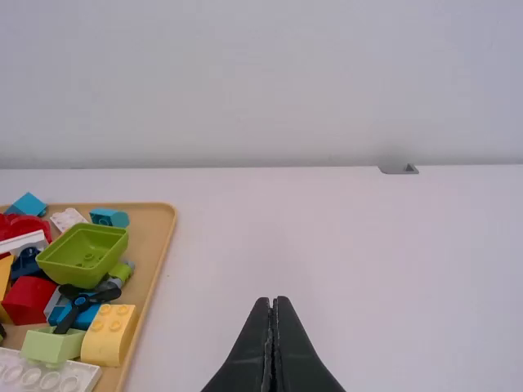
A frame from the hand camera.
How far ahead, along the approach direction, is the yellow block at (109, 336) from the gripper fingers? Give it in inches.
4.6 inches.
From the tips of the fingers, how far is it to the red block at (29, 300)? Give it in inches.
11.7 inches.
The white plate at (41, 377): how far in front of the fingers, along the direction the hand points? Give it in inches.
3.4 inches.
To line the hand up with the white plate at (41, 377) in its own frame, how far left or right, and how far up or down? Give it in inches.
Left: 6.8 inches, then down: 6.1 inches.
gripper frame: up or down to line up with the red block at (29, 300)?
Down.
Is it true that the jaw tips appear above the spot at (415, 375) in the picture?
Yes.
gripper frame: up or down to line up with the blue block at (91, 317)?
Down.
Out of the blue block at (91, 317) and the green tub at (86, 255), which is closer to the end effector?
The blue block.
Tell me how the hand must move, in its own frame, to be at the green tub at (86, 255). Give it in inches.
Left: 7.6 inches, then down: 5.1 inches, then forward: 8.1 inches.
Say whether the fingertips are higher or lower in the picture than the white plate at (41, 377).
Higher.
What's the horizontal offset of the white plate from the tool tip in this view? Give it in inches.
Left: 6.8 inches.
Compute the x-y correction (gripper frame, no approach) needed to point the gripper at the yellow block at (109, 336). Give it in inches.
Left: 5.3 inches, then down: 5.8 inches.
